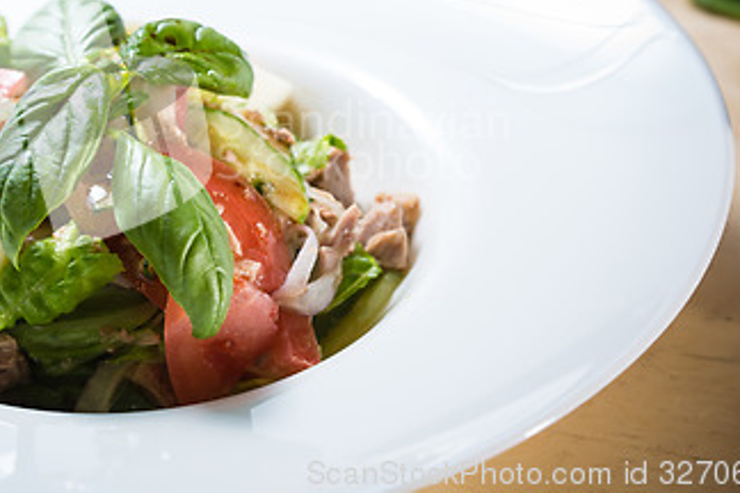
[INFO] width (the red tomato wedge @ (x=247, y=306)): 31mm
